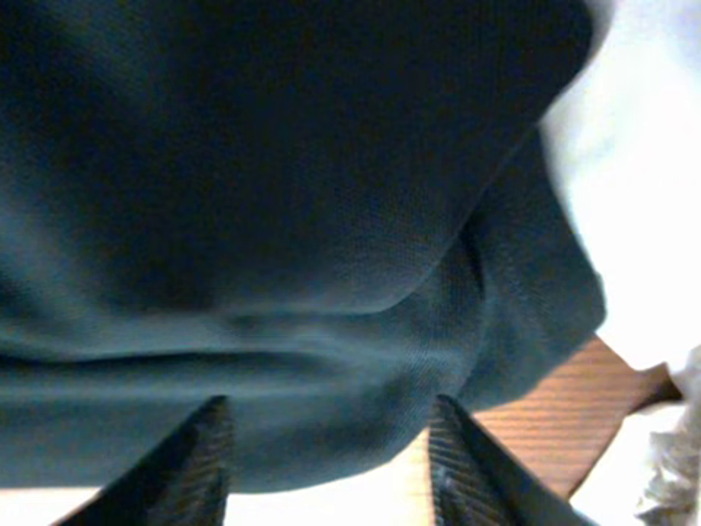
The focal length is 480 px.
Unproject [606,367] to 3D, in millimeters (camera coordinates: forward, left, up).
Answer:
(159, -84, -34)

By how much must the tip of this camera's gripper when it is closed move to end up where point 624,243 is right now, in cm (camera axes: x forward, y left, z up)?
(2.1, -7.0, 3.9)

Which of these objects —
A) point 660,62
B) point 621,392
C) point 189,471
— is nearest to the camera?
point 189,471

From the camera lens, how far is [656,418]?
0.164m

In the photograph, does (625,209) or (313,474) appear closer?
(625,209)

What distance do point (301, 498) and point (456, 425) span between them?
120mm

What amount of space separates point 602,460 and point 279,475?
12.1 centimetres

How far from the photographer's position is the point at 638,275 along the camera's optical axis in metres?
0.120

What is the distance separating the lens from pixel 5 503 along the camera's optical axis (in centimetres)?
15.8

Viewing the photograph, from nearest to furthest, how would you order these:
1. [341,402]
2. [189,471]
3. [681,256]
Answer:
[189,471] < [681,256] < [341,402]

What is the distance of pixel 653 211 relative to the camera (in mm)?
110

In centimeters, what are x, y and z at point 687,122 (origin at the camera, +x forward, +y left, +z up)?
(9.9, -6.9, 2.9)

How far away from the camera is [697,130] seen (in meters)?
0.099

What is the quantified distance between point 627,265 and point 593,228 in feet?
0.049

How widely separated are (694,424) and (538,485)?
11.6cm

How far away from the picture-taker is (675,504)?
0.510ft

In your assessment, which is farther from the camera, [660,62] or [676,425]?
[676,425]

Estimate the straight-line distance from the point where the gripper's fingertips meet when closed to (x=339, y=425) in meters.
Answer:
0.054

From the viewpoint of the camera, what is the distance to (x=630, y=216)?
0.366 ft

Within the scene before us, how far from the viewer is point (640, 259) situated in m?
0.118

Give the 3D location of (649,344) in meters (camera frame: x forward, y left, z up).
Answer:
(0.133, -0.082, -0.022)

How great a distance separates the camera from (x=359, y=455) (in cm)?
14.9

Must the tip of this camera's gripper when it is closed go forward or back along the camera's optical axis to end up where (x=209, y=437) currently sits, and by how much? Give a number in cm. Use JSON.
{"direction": "back", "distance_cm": 2.1}

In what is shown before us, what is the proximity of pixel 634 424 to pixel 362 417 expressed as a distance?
0.329 feet

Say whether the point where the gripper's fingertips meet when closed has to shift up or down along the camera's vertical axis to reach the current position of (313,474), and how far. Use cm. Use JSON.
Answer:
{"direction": "down", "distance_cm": 3.4}

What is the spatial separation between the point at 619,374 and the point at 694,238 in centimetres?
6.6
